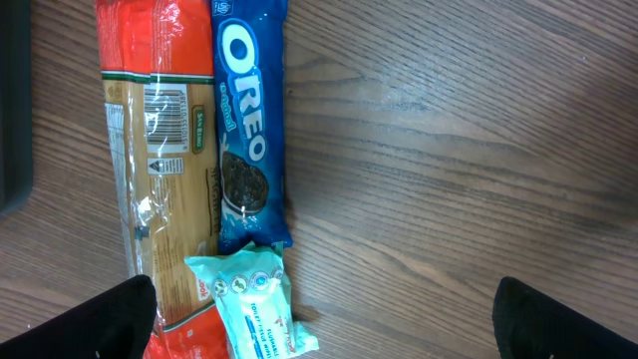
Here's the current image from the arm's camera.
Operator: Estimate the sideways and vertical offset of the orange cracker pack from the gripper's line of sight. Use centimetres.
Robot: Left 10 cm, up 7 cm.
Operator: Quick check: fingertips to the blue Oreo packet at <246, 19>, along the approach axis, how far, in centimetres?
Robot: 15 cm.
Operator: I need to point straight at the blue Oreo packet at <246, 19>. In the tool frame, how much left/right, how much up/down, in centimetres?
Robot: Left 5 cm, up 7 cm.
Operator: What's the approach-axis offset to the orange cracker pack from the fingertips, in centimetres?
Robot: 14 cm.
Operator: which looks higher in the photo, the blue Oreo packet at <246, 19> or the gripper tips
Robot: The blue Oreo packet at <246, 19>.
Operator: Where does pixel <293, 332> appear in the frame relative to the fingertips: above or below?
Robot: Below.
